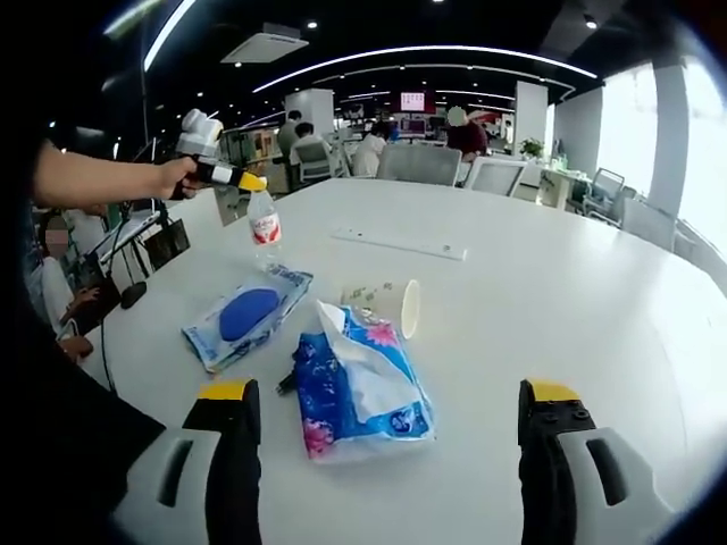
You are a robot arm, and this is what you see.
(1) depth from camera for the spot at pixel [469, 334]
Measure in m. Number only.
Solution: 0.300
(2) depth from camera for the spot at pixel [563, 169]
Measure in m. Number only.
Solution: 2.515
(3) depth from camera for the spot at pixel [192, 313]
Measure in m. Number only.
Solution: 0.332
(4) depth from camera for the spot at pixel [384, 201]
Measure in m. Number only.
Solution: 0.782
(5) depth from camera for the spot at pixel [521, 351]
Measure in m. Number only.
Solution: 0.267
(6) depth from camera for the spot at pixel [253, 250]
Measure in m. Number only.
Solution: 0.522
